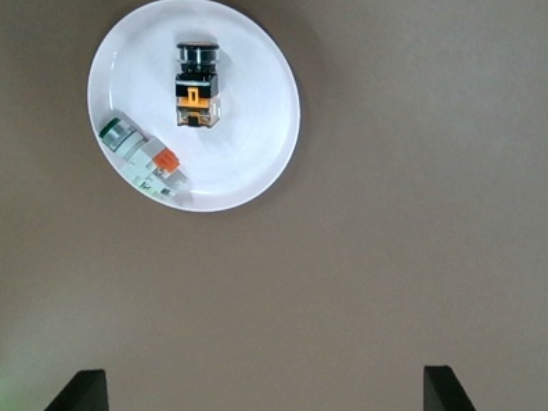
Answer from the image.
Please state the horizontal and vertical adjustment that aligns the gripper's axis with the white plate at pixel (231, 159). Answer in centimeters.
left by 4.7 and up by 4.3

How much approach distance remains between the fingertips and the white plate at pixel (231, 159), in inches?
12.5

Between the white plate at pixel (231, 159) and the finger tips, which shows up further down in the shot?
the finger tips

